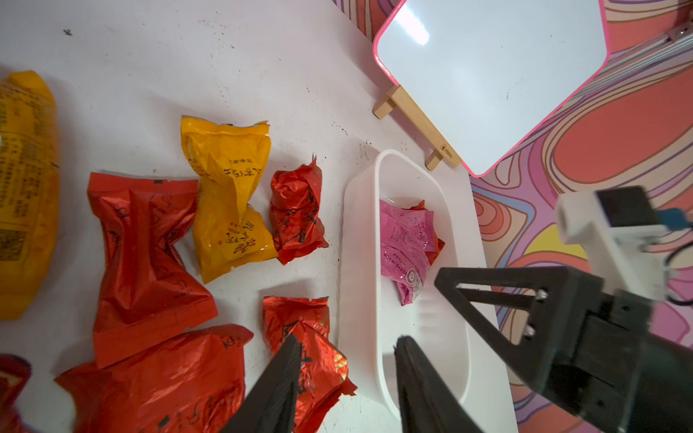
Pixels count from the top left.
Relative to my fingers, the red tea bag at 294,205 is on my left.
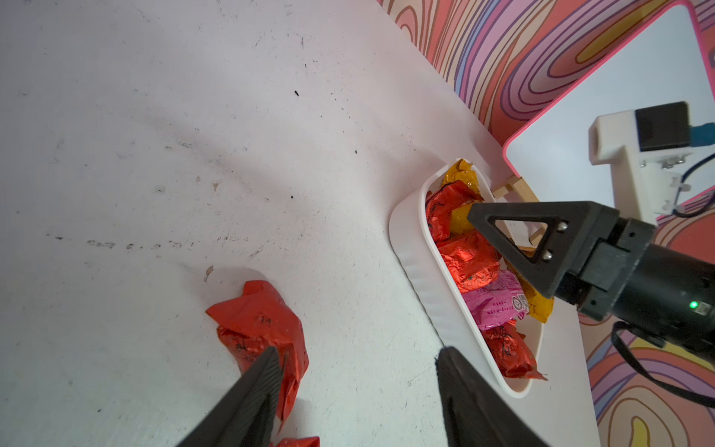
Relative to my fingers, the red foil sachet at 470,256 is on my right.
